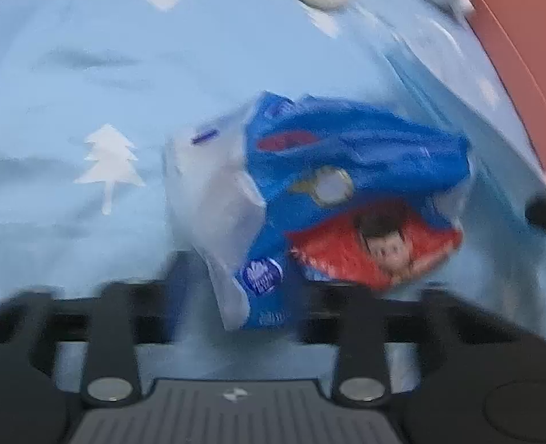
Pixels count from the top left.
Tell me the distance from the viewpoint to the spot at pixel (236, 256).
15.4 centimeters
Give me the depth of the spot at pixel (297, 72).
26.0 centimeters
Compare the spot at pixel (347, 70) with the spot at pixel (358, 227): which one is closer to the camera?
the spot at pixel (358, 227)
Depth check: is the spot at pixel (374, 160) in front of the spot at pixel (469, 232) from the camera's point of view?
yes
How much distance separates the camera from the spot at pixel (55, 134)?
18.5 centimeters
